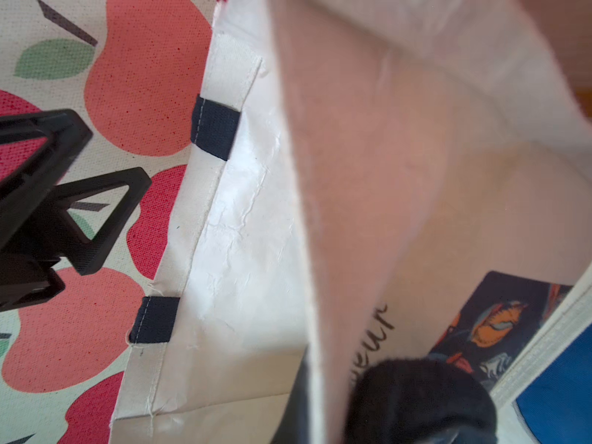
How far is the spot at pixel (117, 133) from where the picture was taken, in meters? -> 0.322 m
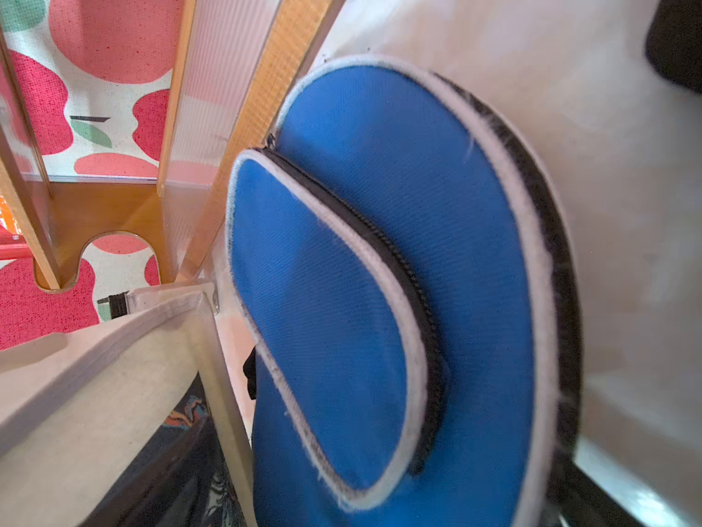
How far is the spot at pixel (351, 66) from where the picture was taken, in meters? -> 0.098 m
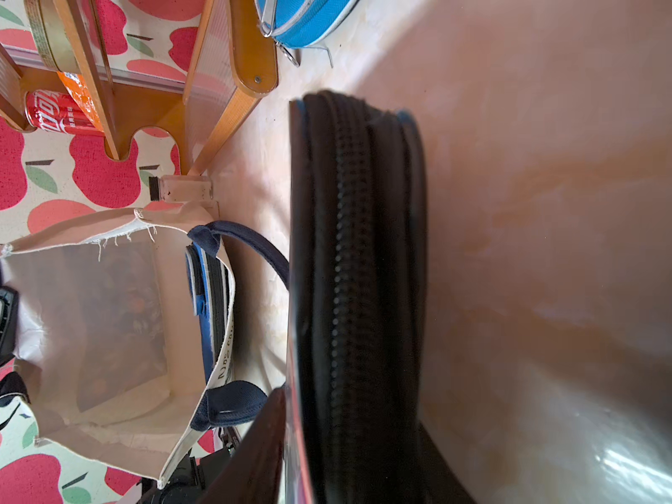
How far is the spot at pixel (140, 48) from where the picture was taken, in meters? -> 0.590 m
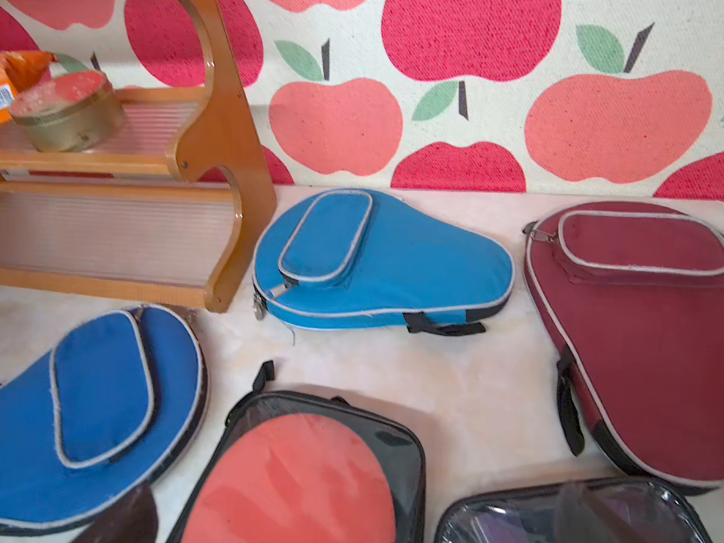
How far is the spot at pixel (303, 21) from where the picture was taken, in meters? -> 0.485 m
